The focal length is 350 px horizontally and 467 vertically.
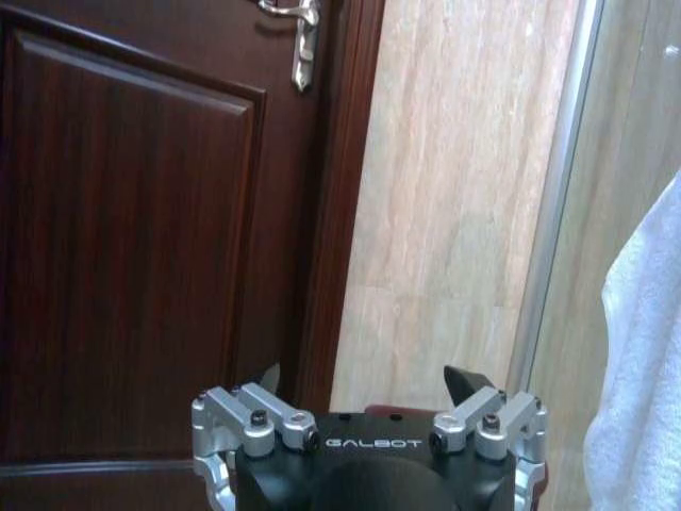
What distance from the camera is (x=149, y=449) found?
2.336ft

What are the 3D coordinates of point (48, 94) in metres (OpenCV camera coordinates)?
(-0.506, -0.210, 0.582)

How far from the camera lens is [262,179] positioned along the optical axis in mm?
713

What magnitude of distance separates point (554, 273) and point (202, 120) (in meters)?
0.833

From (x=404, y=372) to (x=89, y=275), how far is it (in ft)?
2.097

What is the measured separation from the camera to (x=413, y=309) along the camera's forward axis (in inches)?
29.50

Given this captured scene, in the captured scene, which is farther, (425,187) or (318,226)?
(425,187)

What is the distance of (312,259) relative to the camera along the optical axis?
2.195ft

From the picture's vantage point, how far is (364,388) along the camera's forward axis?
732mm

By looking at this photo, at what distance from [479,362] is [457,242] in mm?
233

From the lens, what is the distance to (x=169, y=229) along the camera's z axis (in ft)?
2.197

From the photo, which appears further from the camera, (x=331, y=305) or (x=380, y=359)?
(x=380, y=359)

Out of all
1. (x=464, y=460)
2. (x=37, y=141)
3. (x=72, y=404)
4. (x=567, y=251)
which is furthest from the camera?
(x=567, y=251)

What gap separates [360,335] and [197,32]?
21.20 inches

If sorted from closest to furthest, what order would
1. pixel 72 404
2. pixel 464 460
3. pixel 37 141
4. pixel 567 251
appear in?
pixel 464 460
pixel 37 141
pixel 72 404
pixel 567 251

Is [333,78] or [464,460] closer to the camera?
[464,460]

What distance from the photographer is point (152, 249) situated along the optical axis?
0.665m

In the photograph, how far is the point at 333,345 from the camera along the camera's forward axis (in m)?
0.676

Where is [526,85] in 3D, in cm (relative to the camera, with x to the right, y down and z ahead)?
(41.0, -29.7, 78.7)

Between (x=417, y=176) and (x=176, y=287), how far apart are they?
518mm

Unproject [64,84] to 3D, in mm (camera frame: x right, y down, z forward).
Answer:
(-484, -224, 588)

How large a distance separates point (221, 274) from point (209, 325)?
85 millimetres

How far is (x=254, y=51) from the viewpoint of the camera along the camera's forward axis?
0.678m
